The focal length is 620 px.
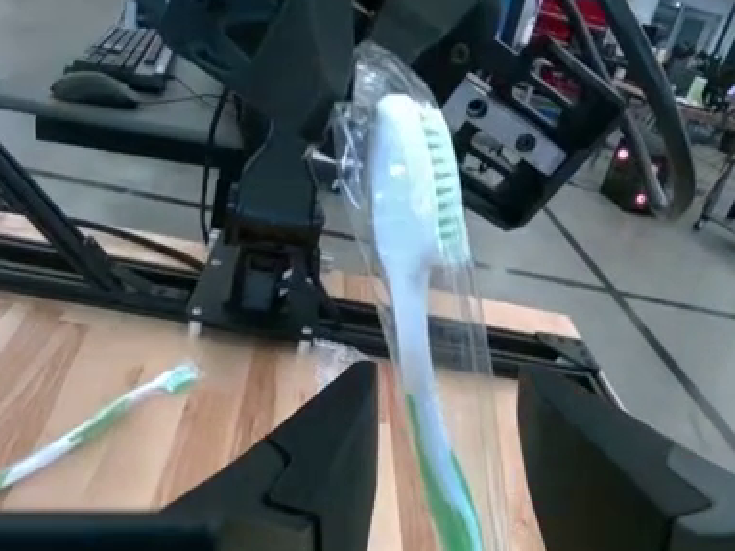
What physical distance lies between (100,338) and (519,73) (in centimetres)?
48.7

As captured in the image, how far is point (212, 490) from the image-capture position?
0.207 feet

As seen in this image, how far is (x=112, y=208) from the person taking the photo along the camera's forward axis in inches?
110.51

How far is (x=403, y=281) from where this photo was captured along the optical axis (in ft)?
0.336

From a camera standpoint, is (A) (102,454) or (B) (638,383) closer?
(A) (102,454)

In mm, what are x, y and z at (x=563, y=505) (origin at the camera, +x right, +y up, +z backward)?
(26, -31, -83)

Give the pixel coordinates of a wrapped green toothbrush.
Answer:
(425, 298)

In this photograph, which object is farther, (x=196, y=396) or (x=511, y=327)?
(x=511, y=327)

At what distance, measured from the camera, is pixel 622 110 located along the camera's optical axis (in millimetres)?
187

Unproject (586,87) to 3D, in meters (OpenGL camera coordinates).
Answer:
(0.067, 0.058, -0.190)

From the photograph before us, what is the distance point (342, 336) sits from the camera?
0.638 meters

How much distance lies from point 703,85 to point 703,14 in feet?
2.024

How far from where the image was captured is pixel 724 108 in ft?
16.860

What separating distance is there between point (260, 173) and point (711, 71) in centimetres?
580.9

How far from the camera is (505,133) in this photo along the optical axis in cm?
19.4

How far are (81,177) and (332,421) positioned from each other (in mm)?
3269

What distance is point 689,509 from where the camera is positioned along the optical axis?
5.8cm

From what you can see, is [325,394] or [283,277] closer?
[325,394]
